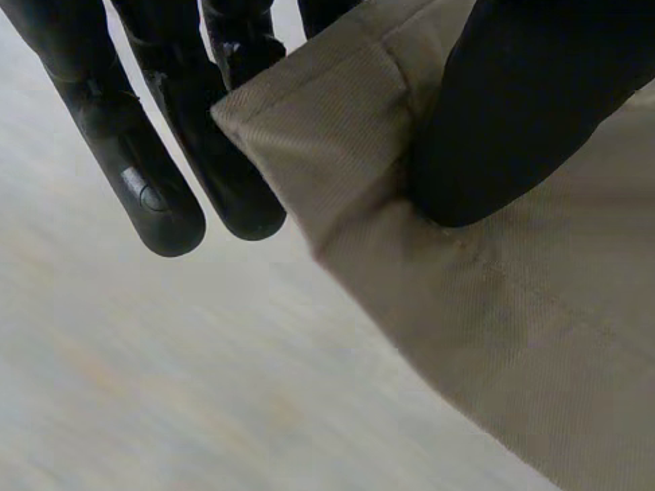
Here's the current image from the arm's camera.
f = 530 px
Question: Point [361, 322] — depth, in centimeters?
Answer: The camera is 55.7 cm from point [361, 322].

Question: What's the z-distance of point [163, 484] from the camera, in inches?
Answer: Maybe 21.0 in.

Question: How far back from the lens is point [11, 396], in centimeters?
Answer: Maybe 56.2 cm.

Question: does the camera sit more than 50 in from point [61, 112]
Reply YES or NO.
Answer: NO

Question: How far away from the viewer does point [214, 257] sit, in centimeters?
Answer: 58.2 cm from the camera.

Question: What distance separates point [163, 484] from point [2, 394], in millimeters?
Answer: I'd say 207 mm.

